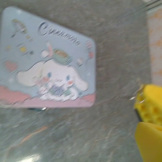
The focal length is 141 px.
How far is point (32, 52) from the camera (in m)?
0.191
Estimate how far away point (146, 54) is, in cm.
60.4
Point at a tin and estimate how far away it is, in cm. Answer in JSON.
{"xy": [48, 59], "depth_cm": 20.6}
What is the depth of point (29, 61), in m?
0.187
